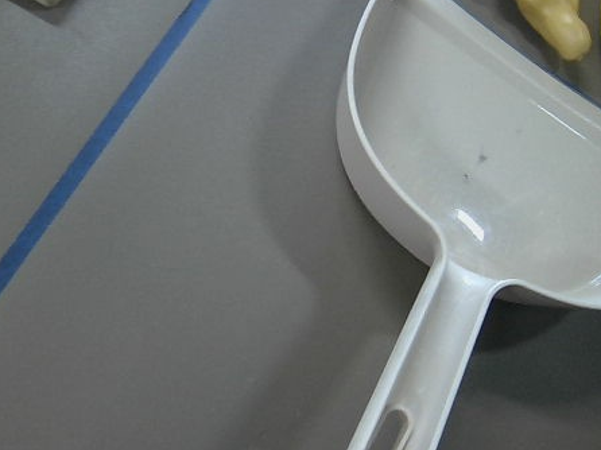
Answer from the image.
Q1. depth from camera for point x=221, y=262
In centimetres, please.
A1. 33.1 cm

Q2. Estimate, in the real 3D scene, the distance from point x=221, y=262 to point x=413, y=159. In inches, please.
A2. 5.1 in

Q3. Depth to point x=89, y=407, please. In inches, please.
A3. 11.7 in

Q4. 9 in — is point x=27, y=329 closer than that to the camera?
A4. No

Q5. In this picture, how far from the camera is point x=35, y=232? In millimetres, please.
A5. 313 mm

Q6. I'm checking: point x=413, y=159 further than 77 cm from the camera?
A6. No

